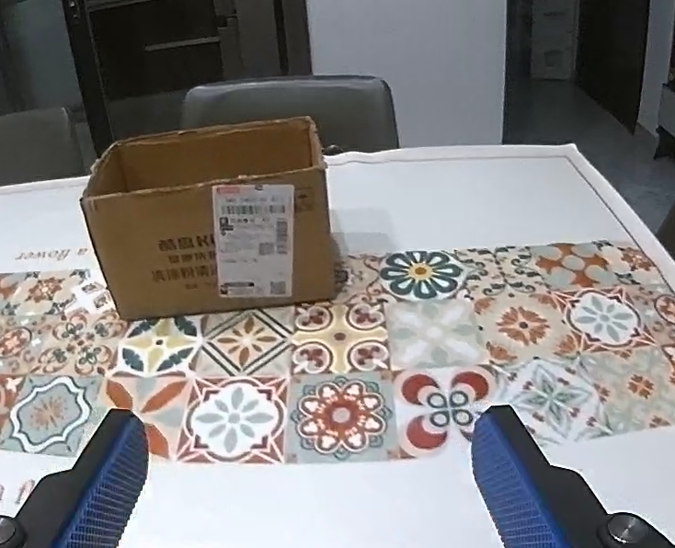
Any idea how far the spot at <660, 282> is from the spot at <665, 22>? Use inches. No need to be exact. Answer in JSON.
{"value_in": 94}
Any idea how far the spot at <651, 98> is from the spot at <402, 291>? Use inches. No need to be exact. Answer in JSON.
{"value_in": 103}
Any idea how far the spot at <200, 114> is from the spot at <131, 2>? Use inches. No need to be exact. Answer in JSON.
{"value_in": 114}
